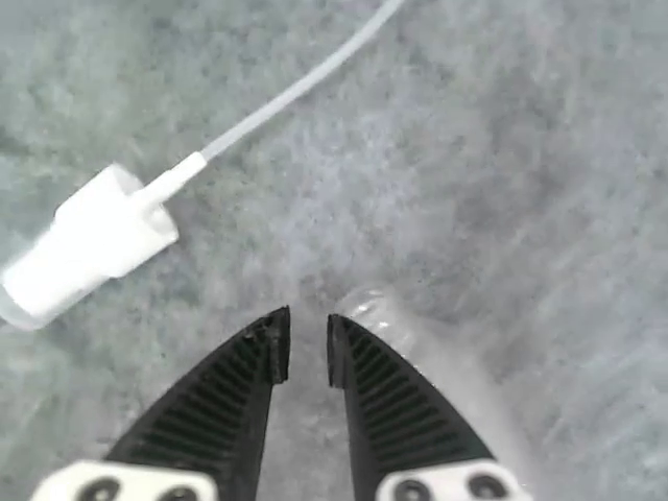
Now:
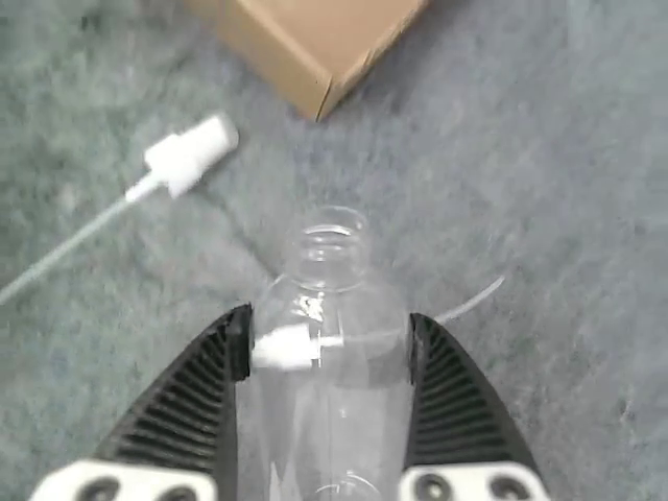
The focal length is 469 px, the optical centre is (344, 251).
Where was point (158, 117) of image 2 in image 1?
out of view
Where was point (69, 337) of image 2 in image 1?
out of view
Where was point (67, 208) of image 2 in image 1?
out of view
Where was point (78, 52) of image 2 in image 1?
out of view
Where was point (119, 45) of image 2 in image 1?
out of view
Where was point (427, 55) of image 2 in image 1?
out of view
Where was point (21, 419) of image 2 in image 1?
out of view
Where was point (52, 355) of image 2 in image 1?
out of view
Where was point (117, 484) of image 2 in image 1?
on the gripper
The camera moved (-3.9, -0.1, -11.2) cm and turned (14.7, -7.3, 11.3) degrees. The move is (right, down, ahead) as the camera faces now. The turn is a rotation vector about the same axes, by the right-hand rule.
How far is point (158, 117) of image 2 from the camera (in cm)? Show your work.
Same point in image 1: out of view, so can't triangulate
Depth ≈ 24.8 cm
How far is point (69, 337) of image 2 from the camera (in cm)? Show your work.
Same point in image 1: out of view, so can't triangulate
Depth ≈ 23.0 cm
